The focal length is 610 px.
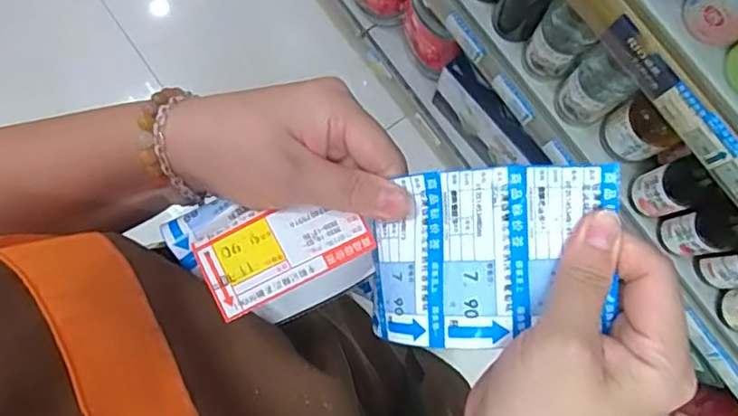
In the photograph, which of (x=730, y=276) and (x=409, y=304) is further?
(x=730, y=276)

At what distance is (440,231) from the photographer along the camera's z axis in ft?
0.92

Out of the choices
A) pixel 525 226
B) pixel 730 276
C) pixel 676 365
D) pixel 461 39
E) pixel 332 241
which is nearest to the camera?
pixel 676 365

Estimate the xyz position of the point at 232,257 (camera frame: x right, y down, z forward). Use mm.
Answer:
(-64, 23, 288)

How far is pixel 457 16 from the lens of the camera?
878 mm

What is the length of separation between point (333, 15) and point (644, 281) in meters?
1.15

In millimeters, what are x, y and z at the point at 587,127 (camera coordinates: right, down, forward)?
(301, -110, 841)

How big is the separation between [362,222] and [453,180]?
5.2 centimetres

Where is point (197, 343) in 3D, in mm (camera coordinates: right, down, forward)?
(-82, 64, 291)

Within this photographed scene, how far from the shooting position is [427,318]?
0.28 metres

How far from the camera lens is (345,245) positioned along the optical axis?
29.8 cm

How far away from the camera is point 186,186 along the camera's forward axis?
0.32 m

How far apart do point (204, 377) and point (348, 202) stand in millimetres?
105

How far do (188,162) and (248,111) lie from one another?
3.9cm

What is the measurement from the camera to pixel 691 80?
0.53 m

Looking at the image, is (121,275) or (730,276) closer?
(121,275)

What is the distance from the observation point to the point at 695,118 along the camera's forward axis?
53.0cm

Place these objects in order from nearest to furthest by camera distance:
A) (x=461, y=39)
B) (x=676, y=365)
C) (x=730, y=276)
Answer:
1. (x=676, y=365)
2. (x=730, y=276)
3. (x=461, y=39)

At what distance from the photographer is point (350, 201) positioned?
0.955ft

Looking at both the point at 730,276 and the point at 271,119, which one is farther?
the point at 730,276

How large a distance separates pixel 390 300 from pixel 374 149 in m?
0.07

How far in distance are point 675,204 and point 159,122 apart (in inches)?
25.14

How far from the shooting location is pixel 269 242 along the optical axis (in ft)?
0.96
